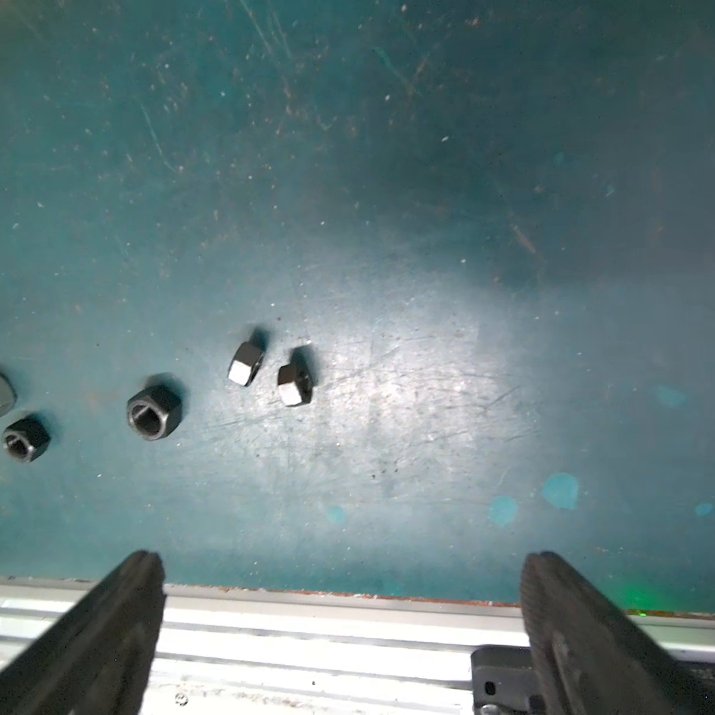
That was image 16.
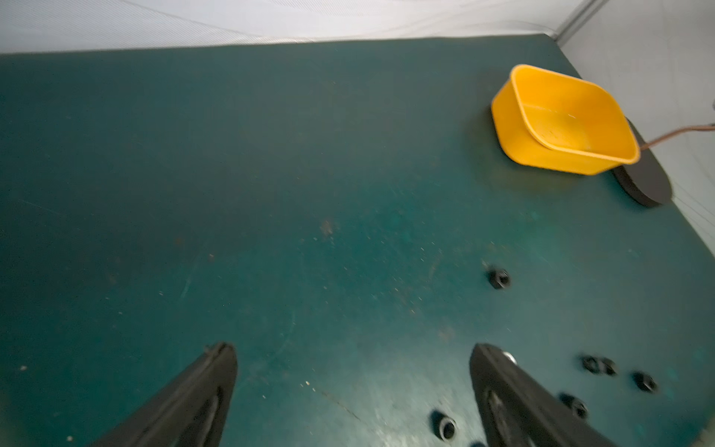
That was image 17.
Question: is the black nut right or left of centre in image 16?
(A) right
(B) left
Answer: (B)

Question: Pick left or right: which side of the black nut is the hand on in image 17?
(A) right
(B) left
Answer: (B)

